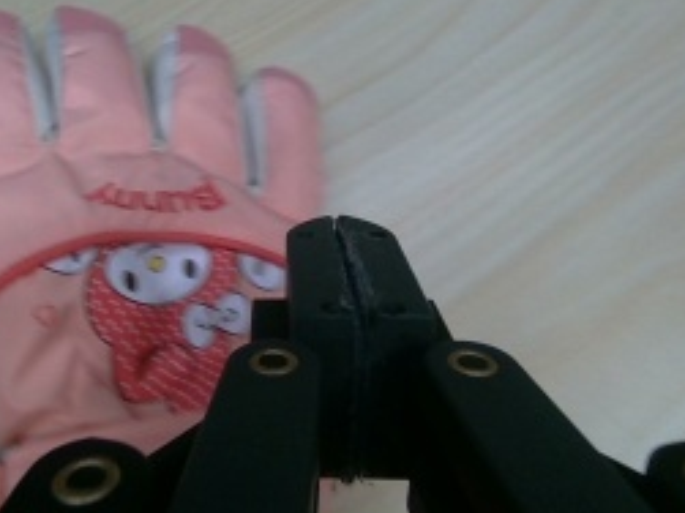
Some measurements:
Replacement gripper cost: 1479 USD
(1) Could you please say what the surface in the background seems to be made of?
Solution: It seems to be made of light-coloured wood or a wood-look material.
(2) Please tell me the depth of the surface at [236, 260] as seen from the camera.
Solution: about 14.6 cm
(3) What's the z-distance of the surface at [94, 39] from the camera?
Solution: about 16.9 cm
(4) What depth would a depth sensor at the camera report for the pink glove seen at [113, 241]?
Solution: about 13.3 cm
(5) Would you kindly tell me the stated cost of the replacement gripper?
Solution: 1479 USD
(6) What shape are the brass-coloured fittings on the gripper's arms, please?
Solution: Round, like small rings
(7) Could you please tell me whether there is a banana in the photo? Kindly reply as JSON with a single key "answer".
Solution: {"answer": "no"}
